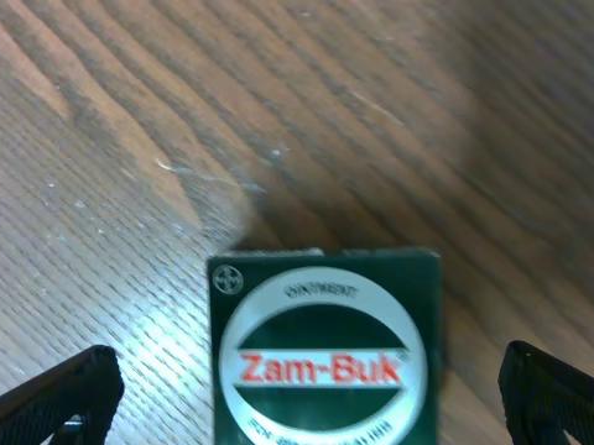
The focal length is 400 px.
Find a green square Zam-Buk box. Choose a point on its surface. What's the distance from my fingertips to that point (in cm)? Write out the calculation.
Where the fingertips would meet: at (296, 365), depth ≈ 9.5 cm
Green square Zam-Buk box: at (326, 320), depth ≈ 10.9 cm
Ahead = object depth − fingertip depth = 10.9 − 9.5 = 1.4 cm
Right of the fingertips ≈ 0.8 cm
Down from the fingertips ≈ -0.7 cm
Straight-line distance = √(ahead² + right² + down²) = √(1.4² + 0.8² + (-0.7)²) = 1.8 cm
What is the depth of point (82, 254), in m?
0.140
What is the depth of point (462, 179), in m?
0.132
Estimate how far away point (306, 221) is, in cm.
13.5
